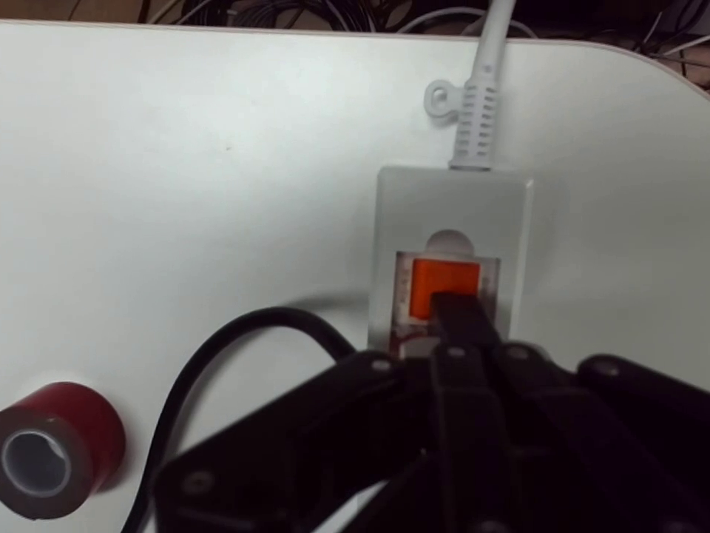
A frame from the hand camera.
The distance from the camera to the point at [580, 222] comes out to 7.9 in.
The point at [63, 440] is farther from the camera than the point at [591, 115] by 1.2 in.
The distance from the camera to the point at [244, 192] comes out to 8.5 in.
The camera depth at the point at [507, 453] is 3.4 in.
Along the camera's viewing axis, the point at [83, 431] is 8.8 in out.
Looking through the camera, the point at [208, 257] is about 8.8 in away.
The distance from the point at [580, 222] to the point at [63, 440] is 8.7 in.
